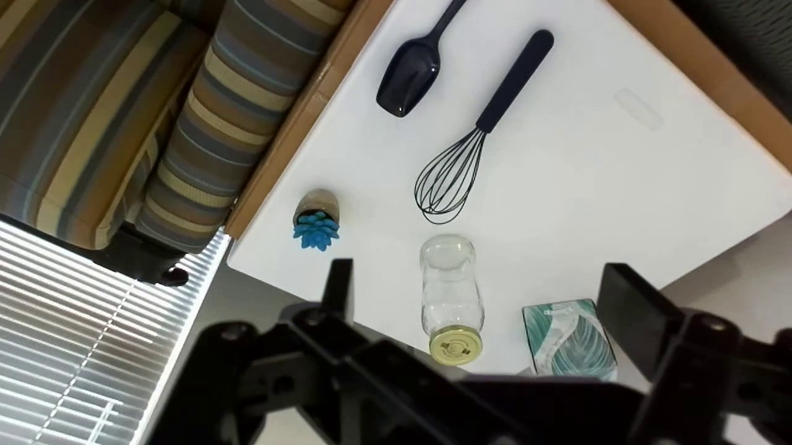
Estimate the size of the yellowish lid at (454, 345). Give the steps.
Physical span ≈ 6.5 cm
Endpoints: (429, 345), (482, 345)
Span in pixels = 482 − 429 = 53 px
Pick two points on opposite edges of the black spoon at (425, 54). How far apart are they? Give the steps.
Physical span ≈ 4.3 cm
Endpoints: (405, 43), (440, 63)
Span in pixels = √((440 − 405)² + (63 − 43)²) = 40 px
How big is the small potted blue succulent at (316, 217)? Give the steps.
Physical span ≈ 7.8 cm
Endpoints: (316, 190), (316, 248)
Span in pixels = 248 − 190 = 58 px
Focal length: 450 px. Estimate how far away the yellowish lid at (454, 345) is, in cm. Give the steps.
Distance = focal length × physical span / span in pixels = 450 × 6.5 / 53 = 55.2 cm
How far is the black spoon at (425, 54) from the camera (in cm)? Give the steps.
Distance = focal length × physical span / span in pixels = 450 × 4.3 / 40 = 48.4 cm
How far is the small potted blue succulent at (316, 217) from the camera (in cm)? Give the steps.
Distance = focal length × physical span / span in pixels = 450 × 7.8 / 58 = 60.5 cm
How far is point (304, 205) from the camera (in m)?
0.598
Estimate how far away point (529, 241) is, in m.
0.693
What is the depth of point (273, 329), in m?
0.120
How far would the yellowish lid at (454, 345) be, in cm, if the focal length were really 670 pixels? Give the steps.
Distance = focal length × physical span / span in pixels = 670 × 6.5 / 53 = 82.2 cm
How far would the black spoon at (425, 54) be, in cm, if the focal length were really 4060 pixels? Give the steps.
Distance = focal length × physical span / span in pixels = 4060 × 4.3 / 40 = 436.4 cm
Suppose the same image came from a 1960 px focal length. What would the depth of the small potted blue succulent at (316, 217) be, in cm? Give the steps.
Distance = focal length × physical span / span in pixels = 1960 × 7.8 / 58 = 263.6 cm
